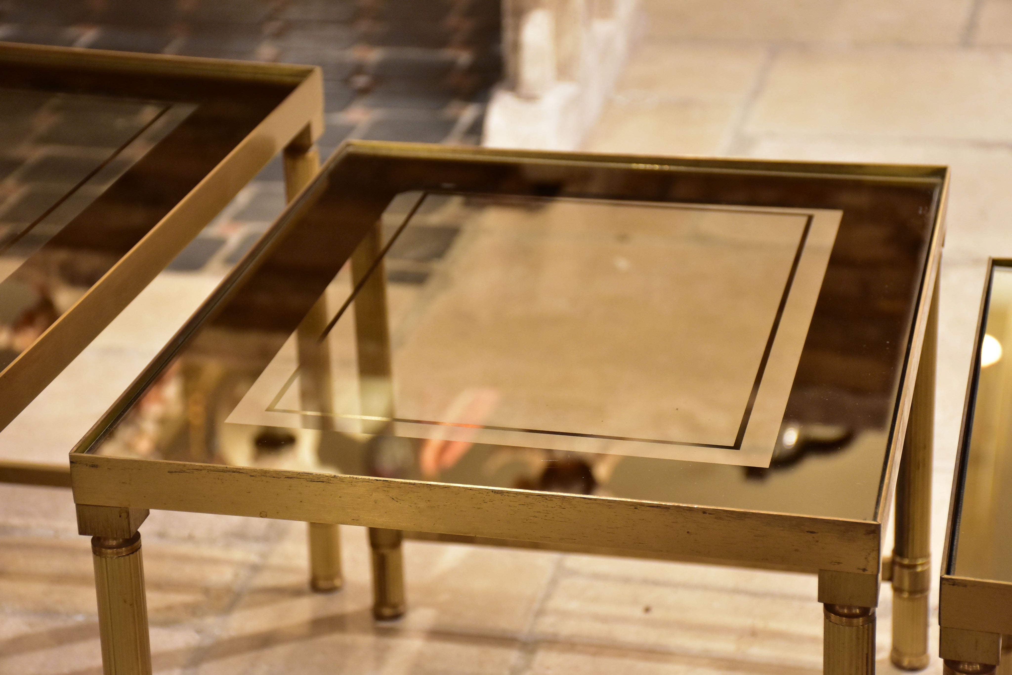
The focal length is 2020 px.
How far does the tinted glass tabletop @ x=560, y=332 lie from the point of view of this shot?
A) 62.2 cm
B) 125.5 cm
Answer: B) 125.5 cm
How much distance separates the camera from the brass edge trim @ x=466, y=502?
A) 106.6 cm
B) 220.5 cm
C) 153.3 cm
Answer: A) 106.6 cm
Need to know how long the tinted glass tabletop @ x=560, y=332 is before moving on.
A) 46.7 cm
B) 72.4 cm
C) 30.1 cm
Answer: A) 46.7 cm
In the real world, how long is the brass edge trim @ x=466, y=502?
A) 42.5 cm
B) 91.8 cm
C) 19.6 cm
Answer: A) 42.5 cm
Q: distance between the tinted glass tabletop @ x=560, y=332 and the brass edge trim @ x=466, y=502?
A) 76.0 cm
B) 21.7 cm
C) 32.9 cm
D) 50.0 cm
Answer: B) 21.7 cm
